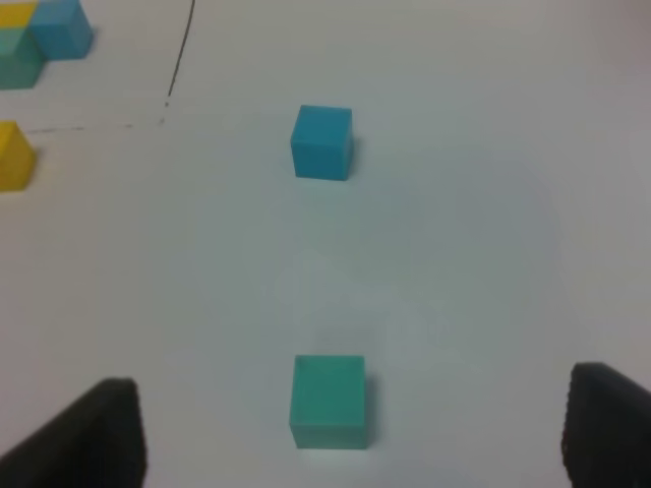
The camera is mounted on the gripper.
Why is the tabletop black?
The tabletop isn't black; it's a pale, whitish grey.
does the surface at (118, 441) sit further than 6cm away from the lens
Answer yes or no.
yes
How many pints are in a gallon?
There are 8 pints in a gallon.
What's the depth of the surface at (89, 273) in this frame, in cm? Use a full sentence.
The estimated depth of the surface at (89, 273) from the camera is 40.6cm.
Estimate the distance from the camera to the green cube at (328, 402). Give it in cm. Use a full sentence.
Looking through the camera, the green cube at (328, 402) is about 31.3cm away.
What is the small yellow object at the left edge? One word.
Cube
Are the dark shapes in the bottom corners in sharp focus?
No, they look blurry.
Let me know whether the surface at (142, 436) is farther from the camera than 20cm. Answer yes or no.
no
